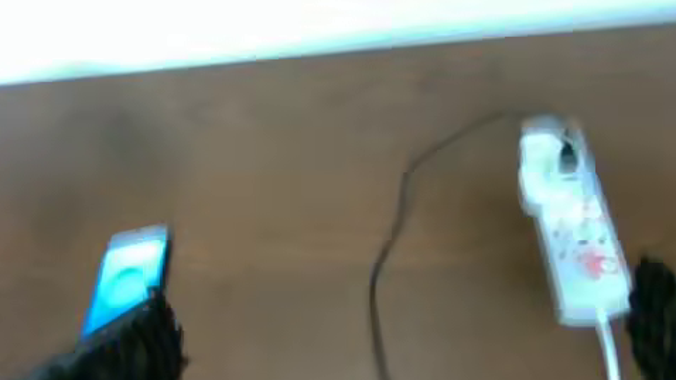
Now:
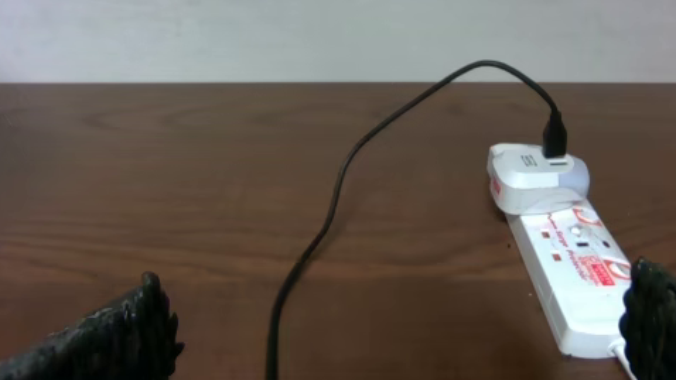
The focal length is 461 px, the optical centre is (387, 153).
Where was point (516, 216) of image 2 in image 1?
[535, 218]
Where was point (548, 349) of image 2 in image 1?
[550, 318]
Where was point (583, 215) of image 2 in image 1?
[588, 212]
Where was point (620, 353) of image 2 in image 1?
[596, 325]
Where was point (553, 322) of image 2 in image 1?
[555, 301]
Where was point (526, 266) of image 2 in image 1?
[542, 251]
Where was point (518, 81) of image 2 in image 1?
[554, 32]
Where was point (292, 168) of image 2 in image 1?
[363, 159]
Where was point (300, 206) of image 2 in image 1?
[374, 199]
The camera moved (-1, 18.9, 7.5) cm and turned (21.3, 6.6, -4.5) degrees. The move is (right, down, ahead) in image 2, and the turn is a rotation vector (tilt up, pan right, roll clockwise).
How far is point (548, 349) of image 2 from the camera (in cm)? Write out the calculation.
In image 1: (550, 318)
Lens distortion: small
Without the rotation = (550, 318) rotated by (-21.3, -6.6, 4.5) degrees = (500, 556)
Disparity in y = 556 - 349 = 207 px
Pixels from centre = 556 - 153 = 403 px
Depth = (focal length * move down - pixels from centre * move ahead) / disparity = (461 * 18.9 - 403 * 7.5) / 207 = (8712.9 - 3022.5) / 207 = 5690.4 / 207 = 27.5 cm
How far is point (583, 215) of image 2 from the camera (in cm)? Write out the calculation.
In image 1: (588, 212)
Lens distortion: small
Without the rotation = (588, 212) rotated by (-21.3, -6.6, 4.5) degrees = (536, 413)
Disparity in y = 413 - 215 = 198 px
Pixels from centre = 413 - 153 = 260 px
Depth = (focal length * move down - pixels from centre * move ahead) / disparity = (461 * 18.9 - 260 * 7.5) / 198 = (8712.9 - 1950) / 198 = 6762.9 / 198 = 34.2 cm
